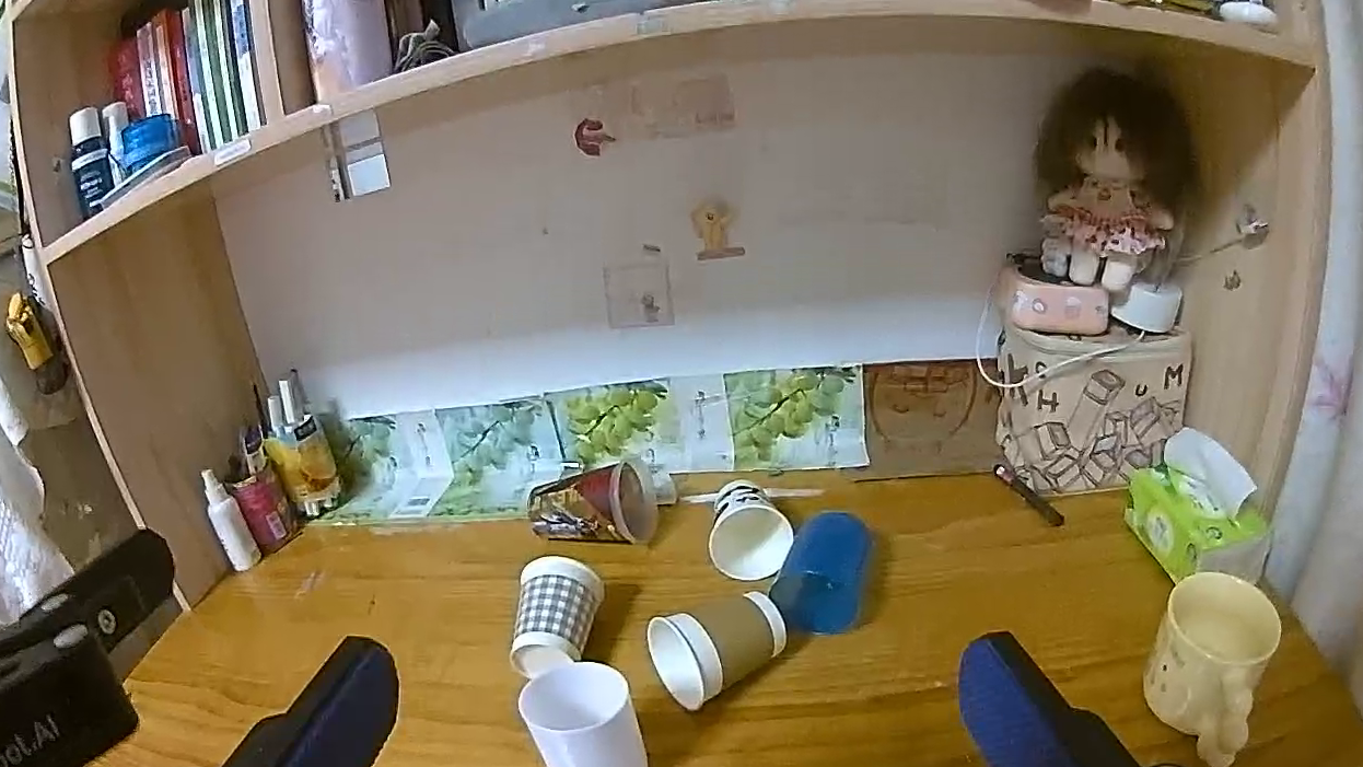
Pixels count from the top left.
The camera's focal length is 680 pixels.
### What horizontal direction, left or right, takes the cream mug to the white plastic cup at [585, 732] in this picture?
left

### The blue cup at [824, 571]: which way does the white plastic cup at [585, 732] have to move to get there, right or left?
right

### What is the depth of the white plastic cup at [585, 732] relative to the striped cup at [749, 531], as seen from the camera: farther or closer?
closer

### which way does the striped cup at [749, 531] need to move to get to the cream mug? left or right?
right

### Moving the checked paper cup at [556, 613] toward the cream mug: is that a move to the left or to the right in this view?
right

